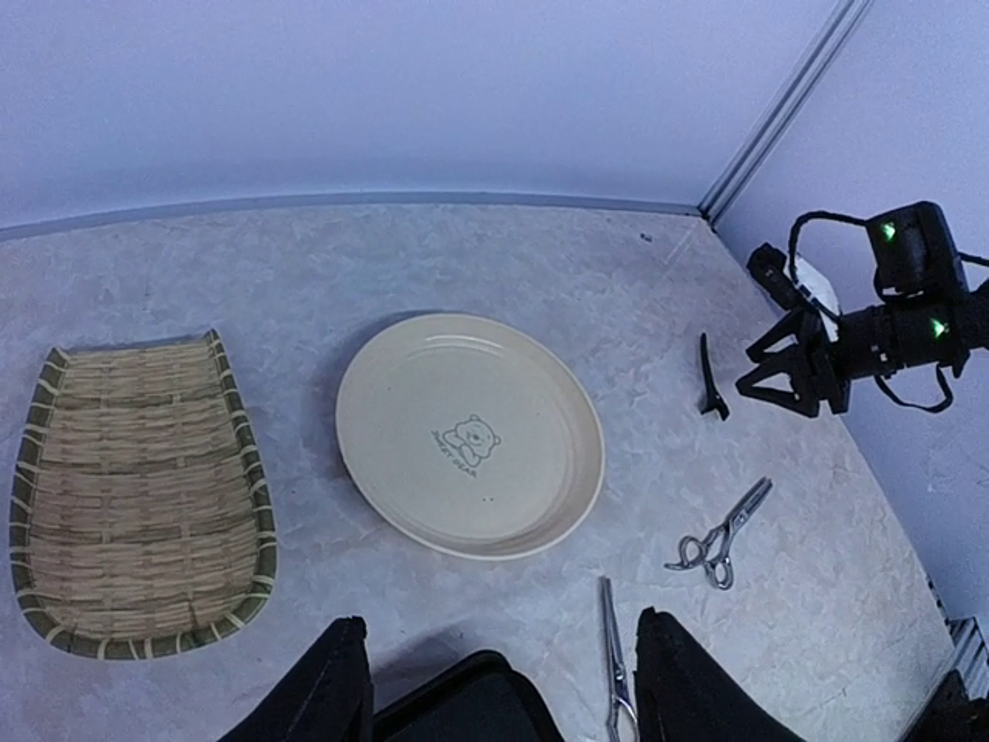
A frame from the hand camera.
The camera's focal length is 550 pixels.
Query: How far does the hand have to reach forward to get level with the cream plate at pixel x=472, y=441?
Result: 274 mm.
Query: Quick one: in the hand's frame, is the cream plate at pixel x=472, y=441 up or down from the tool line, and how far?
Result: Down 134 mm.
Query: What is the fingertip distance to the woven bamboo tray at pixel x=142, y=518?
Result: 292 mm.
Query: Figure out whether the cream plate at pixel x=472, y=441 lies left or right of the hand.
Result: Left.
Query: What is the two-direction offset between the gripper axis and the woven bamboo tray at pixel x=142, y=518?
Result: Left 219 mm, down 118 mm.
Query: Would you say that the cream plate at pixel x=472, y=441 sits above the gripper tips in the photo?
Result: Yes.
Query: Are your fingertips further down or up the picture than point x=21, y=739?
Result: Up.
